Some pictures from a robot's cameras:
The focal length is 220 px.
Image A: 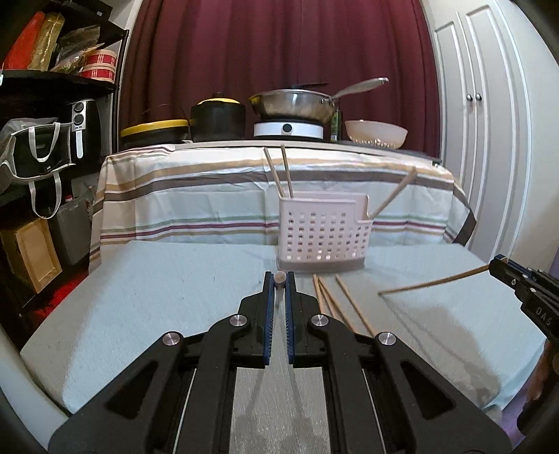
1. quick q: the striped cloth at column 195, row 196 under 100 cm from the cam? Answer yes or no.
yes
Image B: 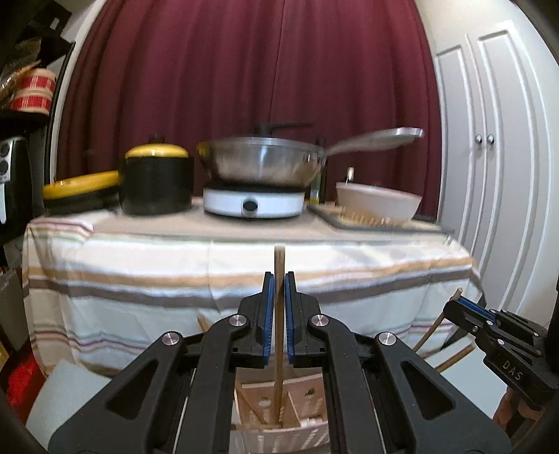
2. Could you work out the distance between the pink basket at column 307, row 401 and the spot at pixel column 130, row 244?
40.2 cm
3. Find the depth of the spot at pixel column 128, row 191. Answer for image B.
42.8 cm
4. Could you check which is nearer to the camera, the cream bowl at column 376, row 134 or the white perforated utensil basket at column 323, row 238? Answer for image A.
the white perforated utensil basket
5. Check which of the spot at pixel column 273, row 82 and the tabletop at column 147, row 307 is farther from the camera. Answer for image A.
the spot at pixel column 273, row 82
